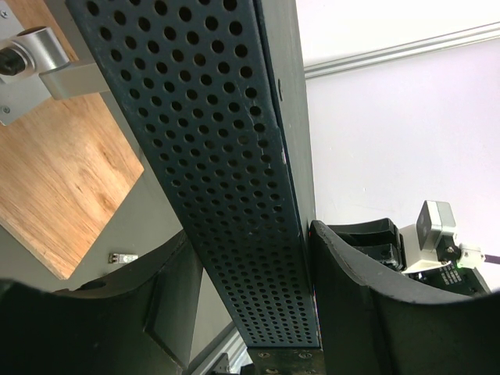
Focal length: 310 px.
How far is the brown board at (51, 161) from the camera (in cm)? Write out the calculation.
Actual span ≈ 16.5 cm
Opposite edges: (12, 124), (111, 217)
Apparent span = √((111 − 12)² + (217 − 124)²) = 136 px
Distance from the camera = focal length × actual span ÷ apparent span = 310 × 16.5 ÷ 136 = 37.6 cm
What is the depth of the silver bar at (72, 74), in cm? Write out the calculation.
Actual span ≈ 3.1 cm
Opposite edges: (71, 63), (76, 95)
Apparent span = √((76 − 71)² + (95 − 63)²) = 32 px
Distance from the camera = focal length × actual span ÷ apparent span = 310 × 3.1 ÷ 32 = 30.0 cm
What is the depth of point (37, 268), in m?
0.331
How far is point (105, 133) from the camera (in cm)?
44.5
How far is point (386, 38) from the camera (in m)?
0.828
